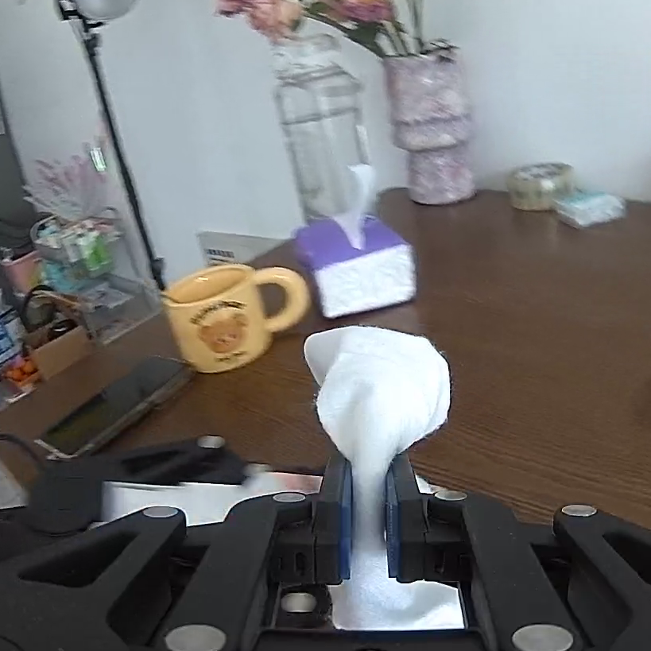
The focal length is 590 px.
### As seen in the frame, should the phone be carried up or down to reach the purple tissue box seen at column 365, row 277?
Up.

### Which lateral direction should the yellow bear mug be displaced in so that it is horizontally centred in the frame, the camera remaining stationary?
Right.

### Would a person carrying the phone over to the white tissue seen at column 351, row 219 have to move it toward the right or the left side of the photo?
Right.

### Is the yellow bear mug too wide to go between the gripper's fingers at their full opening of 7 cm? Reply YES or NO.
YES.

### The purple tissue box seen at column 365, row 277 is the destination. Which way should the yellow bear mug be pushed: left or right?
Right.

